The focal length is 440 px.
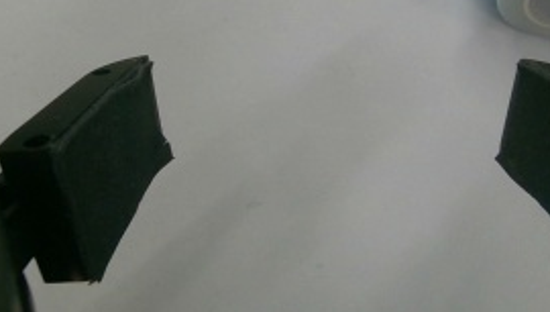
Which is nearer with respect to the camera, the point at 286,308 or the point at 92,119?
the point at 92,119

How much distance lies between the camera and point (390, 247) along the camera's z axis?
0.156 meters

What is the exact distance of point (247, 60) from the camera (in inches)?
6.69

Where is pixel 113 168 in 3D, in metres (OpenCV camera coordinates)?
(-0.030, 0.002, 0.085)

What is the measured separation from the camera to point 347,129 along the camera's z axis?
0.167m

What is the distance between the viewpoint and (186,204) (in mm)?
153

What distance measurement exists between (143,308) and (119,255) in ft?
0.060

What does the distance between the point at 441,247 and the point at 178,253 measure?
92 millimetres

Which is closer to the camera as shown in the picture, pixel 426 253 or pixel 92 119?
pixel 92 119

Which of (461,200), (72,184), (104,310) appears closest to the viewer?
(72,184)

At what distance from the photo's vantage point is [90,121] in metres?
0.077

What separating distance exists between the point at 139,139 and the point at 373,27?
0.398 feet

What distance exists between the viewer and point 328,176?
0.161m

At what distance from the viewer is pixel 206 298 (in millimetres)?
146

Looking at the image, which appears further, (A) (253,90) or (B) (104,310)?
(A) (253,90)

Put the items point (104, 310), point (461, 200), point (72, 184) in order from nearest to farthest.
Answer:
1. point (72, 184)
2. point (104, 310)
3. point (461, 200)

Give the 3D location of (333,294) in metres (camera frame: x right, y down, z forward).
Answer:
(0.020, 0.046, 0.150)

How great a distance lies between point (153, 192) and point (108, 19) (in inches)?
2.73

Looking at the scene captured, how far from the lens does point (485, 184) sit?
0.166 meters

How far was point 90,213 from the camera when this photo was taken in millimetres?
79

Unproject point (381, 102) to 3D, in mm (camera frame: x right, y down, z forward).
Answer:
(42, -21, 171)

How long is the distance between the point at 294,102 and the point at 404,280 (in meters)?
0.075

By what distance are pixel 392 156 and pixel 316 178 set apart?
3.1cm
